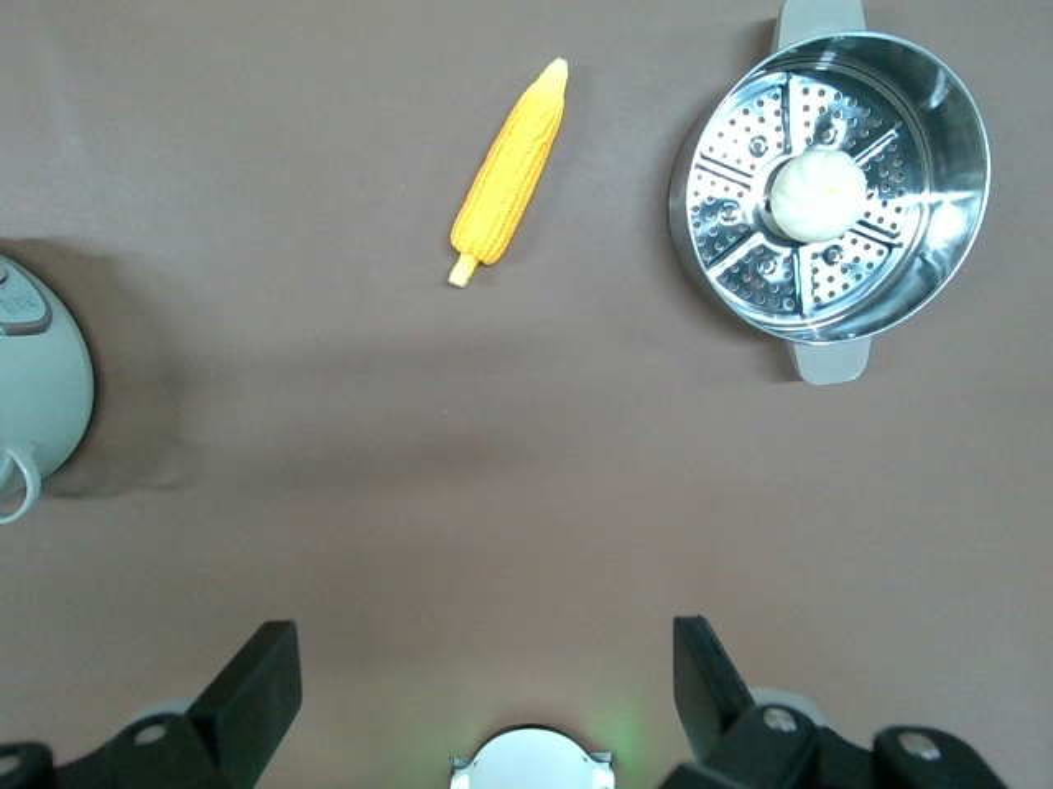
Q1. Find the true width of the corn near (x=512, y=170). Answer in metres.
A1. around 0.050 m

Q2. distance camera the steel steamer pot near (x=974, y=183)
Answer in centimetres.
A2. around 51.3 cm

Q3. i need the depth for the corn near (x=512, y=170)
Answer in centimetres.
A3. around 53.7 cm

